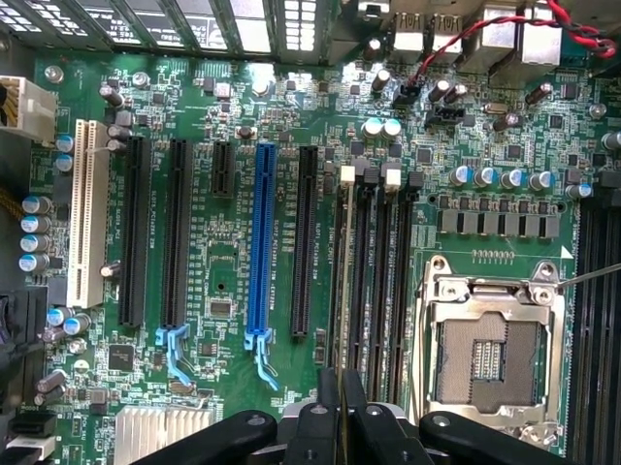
Pixel x=438, y=437 or the ram at x=341, y=292, which one's closer? Answer: Pixel x=438, y=437
Judging from the image, how far is the open CPU socket at x=490, y=353 from the ram at x=341, y=292? Answer: Around 8.2 centimeters
What is the depth value of the open CPU socket at x=490, y=353? Answer: Around 19.2 centimeters
